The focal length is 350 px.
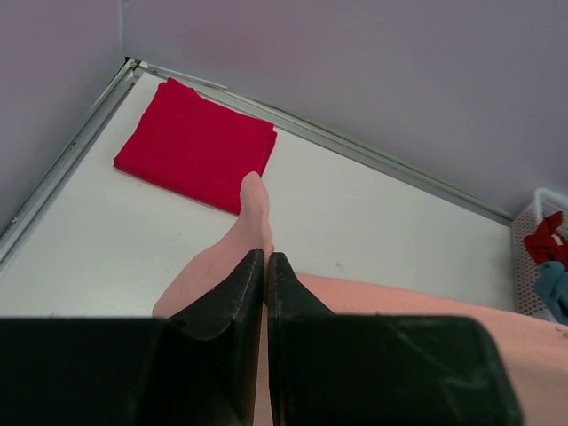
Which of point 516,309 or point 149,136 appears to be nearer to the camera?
point 149,136

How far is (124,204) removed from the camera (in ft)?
1.845

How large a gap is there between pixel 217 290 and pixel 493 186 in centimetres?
89.4

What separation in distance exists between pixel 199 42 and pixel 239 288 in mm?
685

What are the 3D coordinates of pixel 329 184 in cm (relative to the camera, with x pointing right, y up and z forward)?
(10.1, 7.1, 71.6)

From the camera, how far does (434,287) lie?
0.681 meters

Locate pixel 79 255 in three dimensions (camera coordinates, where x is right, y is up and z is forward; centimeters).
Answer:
(-29.7, -5.4, 50.7)

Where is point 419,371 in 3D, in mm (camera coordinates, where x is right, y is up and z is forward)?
(13, -14, 32)

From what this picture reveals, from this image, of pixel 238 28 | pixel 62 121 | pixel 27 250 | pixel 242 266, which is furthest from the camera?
pixel 238 28

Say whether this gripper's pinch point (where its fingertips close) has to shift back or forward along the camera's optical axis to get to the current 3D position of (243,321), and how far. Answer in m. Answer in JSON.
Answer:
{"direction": "back", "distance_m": 0.073}

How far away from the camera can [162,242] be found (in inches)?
21.82

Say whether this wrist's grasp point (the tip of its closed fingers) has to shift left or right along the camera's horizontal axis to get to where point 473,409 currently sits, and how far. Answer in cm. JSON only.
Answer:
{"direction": "right", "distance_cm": 2.2}

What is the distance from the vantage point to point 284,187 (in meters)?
0.677

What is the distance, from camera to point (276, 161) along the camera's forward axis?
700 millimetres

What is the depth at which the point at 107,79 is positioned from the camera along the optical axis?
681mm

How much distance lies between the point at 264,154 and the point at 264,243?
523 millimetres

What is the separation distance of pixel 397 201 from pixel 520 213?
33.4 cm

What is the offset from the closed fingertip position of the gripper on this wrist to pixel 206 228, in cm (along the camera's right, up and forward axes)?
(-12.0, 0.0, 43.9)

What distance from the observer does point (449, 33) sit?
0.547 metres

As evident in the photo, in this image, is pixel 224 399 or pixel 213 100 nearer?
pixel 224 399

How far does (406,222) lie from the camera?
0.736 m

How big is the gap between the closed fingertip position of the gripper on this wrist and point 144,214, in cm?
47.0

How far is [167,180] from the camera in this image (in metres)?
0.581

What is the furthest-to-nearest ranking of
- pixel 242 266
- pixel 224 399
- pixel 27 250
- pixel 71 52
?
pixel 71 52
pixel 27 250
pixel 242 266
pixel 224 399

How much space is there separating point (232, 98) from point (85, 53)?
0.924 ft

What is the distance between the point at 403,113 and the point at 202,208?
44.1 centimetres

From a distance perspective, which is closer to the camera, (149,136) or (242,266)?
(242,266)
